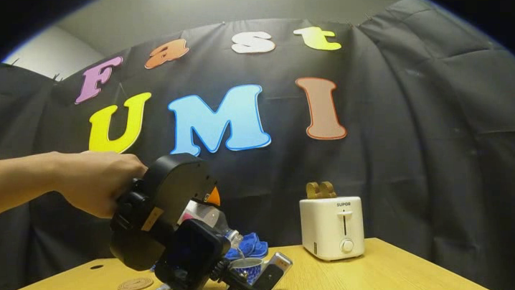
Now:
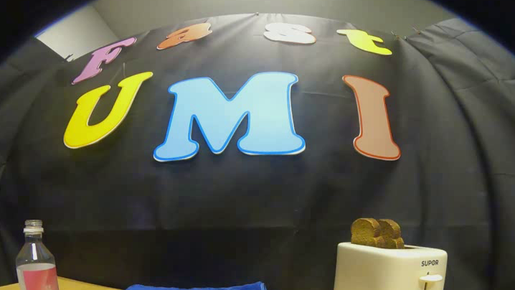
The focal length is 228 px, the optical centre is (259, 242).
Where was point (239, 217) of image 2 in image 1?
[234, 192]
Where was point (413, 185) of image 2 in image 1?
[358, 155]
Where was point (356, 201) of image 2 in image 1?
[314, 171]
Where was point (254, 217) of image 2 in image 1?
[244, 191]
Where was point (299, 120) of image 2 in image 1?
[265, 120]
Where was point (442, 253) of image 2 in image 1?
[356, 198]
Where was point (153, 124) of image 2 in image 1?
[163, 135]
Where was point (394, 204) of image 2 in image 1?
[344, 170]
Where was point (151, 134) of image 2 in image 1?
[164, 142]
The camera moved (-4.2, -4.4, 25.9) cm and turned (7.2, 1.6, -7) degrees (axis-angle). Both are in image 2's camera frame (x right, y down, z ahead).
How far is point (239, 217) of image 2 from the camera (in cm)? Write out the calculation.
Match in image 1: (234, 192)
Lens distortion: too large to triangulate
Estimated depth ≈ 48.2 cm
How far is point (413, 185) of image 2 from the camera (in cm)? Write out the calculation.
Match in image 1: (358, 155)
Lens distortion: too large to triangulate
Estimated depth ≈ 47.9 cm
